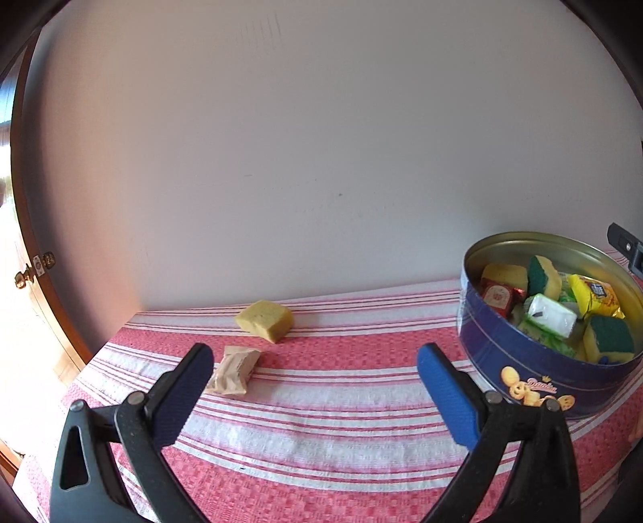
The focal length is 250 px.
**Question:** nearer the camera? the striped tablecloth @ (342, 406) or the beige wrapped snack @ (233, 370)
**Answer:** the striped tablecloth

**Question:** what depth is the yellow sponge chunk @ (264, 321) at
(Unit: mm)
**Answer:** about 285 mm

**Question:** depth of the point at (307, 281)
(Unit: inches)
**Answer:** about 14.4 in

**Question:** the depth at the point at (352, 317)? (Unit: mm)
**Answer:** about 295 mm

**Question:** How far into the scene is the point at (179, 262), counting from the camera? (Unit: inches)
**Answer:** about 15.2 in

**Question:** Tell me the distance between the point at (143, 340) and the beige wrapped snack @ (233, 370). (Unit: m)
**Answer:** about 0.236 m

